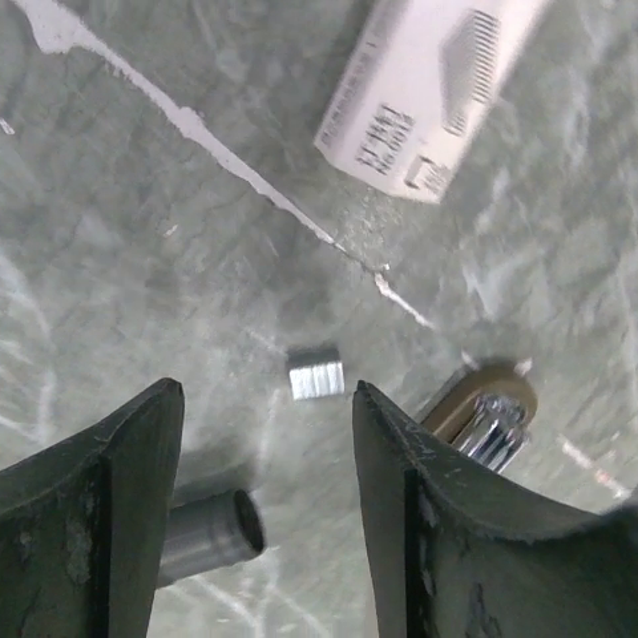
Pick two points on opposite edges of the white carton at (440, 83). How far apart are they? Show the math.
Physical size ≈ 3.1 cm
Opposite edges: (361, 39), (488, 109)
Size in the image = √((488 − 361)² + (109 − 39)²) = 145 px
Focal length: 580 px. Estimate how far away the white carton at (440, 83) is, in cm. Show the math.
Depth = focal length × physical size / size in the image = 580 × 3.1 / 145 = 12.4 cm
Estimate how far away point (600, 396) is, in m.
0.196
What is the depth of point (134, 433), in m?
0.105
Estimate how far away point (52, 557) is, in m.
0.069
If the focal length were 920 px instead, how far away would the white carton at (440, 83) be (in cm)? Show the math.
Depth = focal length × physical size / size in the image = 920 × 3.1 / 145 = 19.7 cm
